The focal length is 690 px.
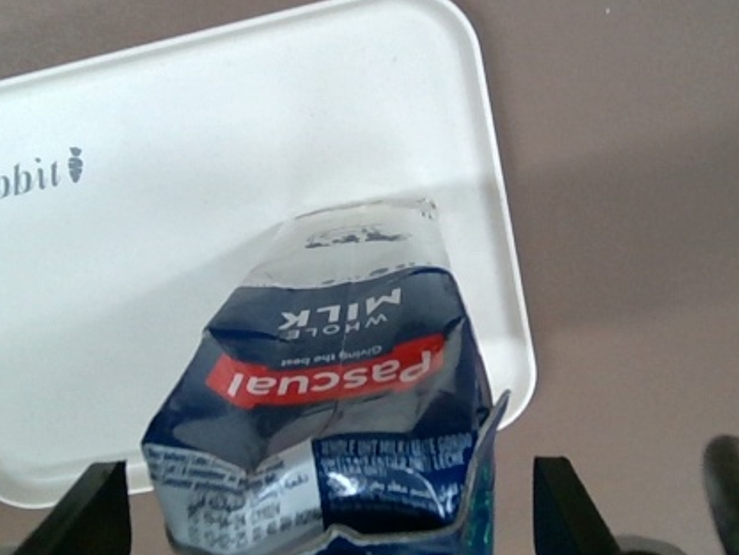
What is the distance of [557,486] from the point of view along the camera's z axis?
0.447 ft

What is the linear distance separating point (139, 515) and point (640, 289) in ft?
0.951

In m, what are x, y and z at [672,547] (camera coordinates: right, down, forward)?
(0.162, 0.143, 0.375)

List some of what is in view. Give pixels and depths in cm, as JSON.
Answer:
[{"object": "milk", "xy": [326, 447], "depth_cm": 12.8}]

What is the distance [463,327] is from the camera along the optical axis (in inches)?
6.82

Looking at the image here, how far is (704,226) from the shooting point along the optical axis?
0.313m

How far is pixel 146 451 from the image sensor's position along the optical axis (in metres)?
0.134

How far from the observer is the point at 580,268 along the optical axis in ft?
1.065

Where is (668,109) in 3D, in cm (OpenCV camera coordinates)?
(13.2, -7.4, 29.5)

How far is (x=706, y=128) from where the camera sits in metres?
0.297

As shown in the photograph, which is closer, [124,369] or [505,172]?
[505,172]

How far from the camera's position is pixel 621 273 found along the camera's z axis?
32.4 centimetres

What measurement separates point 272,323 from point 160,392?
188 millimetres

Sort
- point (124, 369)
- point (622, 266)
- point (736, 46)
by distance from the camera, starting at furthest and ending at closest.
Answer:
point (124, 369)
point (622, 266)
point (736, 46)

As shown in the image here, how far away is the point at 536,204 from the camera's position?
31.4 cm

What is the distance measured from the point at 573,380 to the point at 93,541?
26.2 centimetres

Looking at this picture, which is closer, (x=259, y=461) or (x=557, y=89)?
(x=259, y=461)

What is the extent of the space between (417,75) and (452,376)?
0.582 ft
